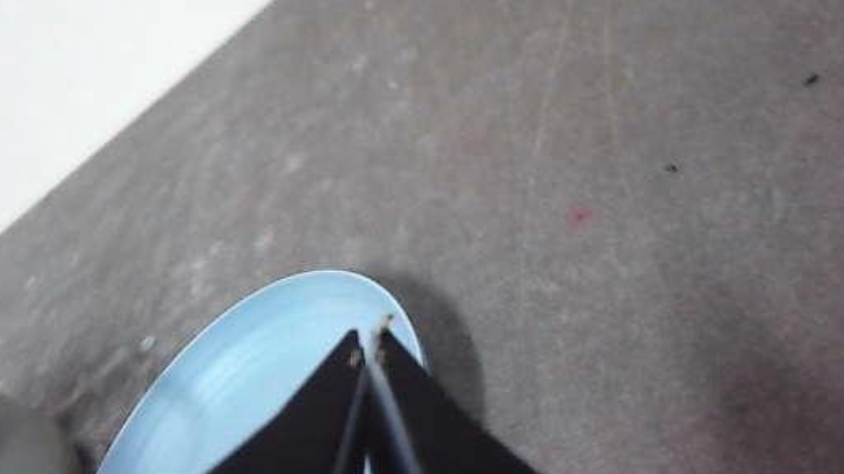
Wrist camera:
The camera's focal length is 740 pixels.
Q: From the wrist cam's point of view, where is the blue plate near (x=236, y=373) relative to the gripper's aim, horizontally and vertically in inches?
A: The offset is 2.5 inches left and 5.3 inches down.
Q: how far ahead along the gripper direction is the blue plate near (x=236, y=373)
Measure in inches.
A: 7.6 inches along the approach axis.
